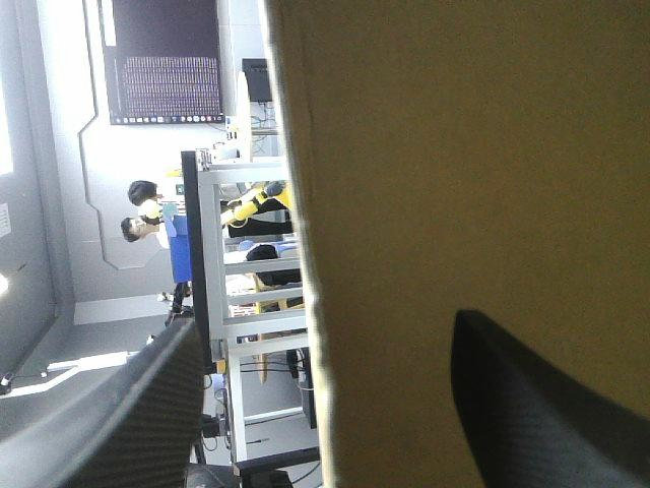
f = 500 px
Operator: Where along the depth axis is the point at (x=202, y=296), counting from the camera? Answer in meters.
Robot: 1.496
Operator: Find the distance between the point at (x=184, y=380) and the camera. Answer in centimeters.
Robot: 10.5
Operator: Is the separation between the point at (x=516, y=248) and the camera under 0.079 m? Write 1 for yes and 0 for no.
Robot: 0
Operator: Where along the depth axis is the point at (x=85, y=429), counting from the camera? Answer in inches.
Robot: 2.9
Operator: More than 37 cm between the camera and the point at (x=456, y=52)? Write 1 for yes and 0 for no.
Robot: 0
